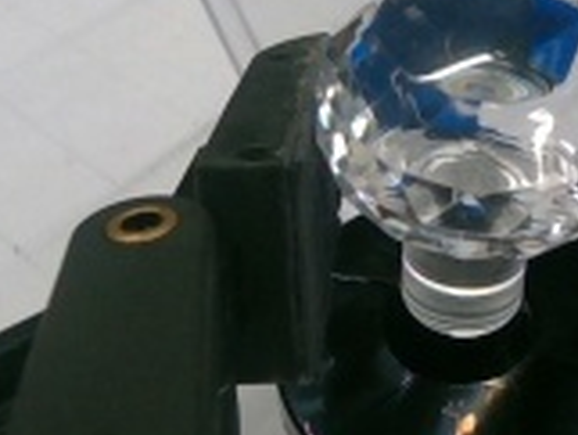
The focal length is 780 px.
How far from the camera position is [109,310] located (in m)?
0.069

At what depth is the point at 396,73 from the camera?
7.7cm

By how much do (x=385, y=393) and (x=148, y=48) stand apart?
0.644 ft

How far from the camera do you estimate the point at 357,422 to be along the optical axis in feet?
0.322

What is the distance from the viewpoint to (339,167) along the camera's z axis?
0.257 feet

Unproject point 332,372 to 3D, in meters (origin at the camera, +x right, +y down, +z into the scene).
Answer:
(0.006, 0.020, 0.102)

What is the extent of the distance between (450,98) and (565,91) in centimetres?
1.2

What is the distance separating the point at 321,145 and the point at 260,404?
0.346 ft

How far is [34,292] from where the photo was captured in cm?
21.0

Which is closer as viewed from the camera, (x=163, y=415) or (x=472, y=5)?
(x=163, y=415)

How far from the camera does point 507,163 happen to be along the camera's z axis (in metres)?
0.072

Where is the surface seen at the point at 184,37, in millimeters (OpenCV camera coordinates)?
(-34, -61, 270)

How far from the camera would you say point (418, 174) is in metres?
0.073

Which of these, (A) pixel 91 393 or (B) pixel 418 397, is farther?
(B) pixel 418 397

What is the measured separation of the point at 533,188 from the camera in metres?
0.072

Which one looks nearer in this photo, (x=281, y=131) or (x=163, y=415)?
(x=163, y=415)
